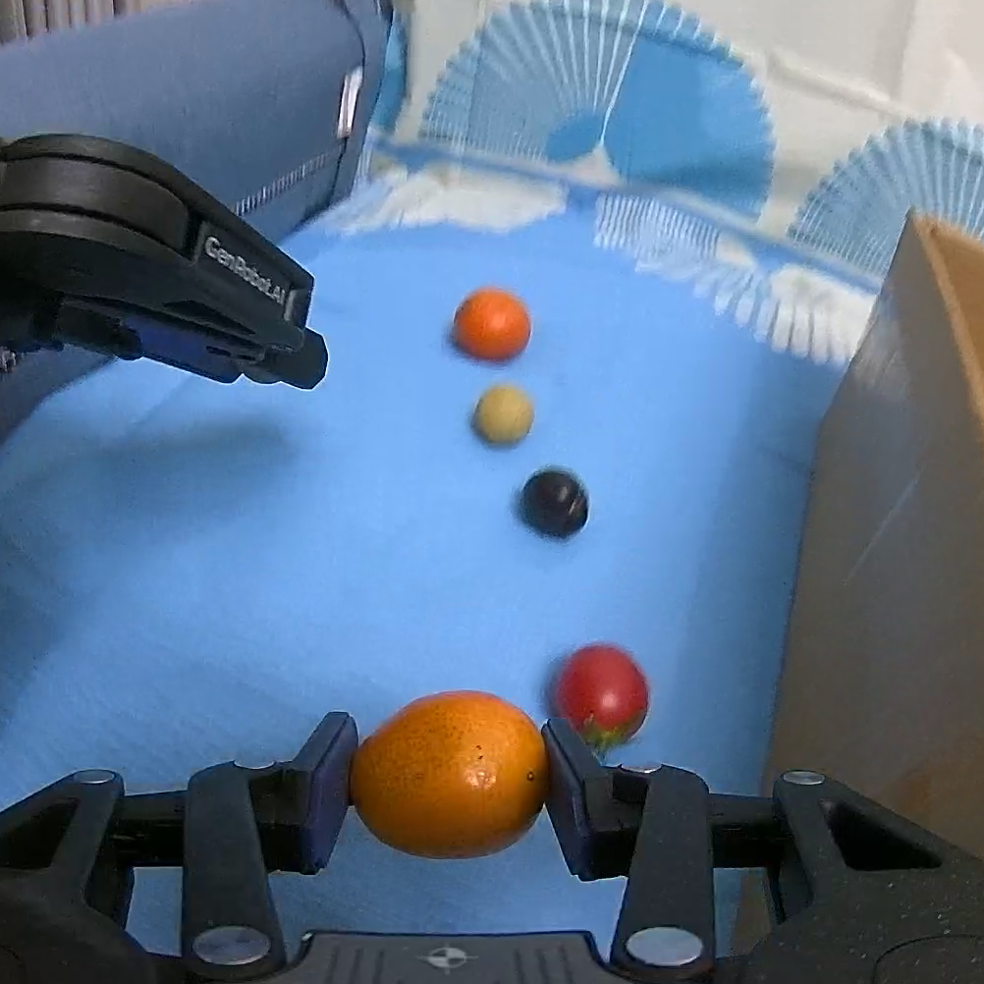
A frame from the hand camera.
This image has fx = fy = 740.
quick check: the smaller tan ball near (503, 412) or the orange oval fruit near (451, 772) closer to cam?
The orange oval fruit sits closer.
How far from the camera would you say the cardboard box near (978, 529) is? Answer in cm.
It's about 13.4 centimeters away.
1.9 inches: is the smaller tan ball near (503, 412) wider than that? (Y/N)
N.
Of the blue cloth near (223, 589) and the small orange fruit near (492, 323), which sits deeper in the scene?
The small orange fruit, I'd say.
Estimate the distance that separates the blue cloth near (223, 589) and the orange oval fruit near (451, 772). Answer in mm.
171 millimeters or so.
